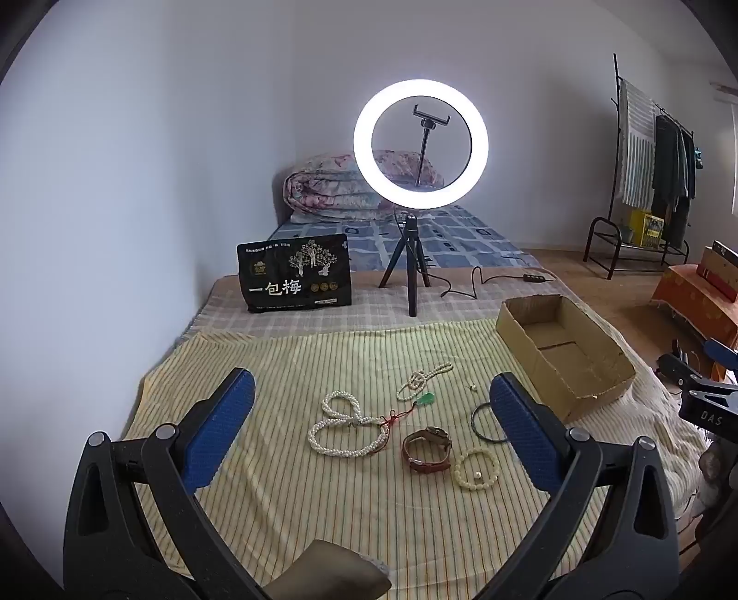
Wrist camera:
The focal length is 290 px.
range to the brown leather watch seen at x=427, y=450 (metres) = 0.31
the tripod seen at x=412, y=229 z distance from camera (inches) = 23
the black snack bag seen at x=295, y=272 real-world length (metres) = 0.24
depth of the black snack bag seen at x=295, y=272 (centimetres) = 58
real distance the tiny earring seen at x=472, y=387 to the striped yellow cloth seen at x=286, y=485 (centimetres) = 29
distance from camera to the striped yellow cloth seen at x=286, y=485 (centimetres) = 26
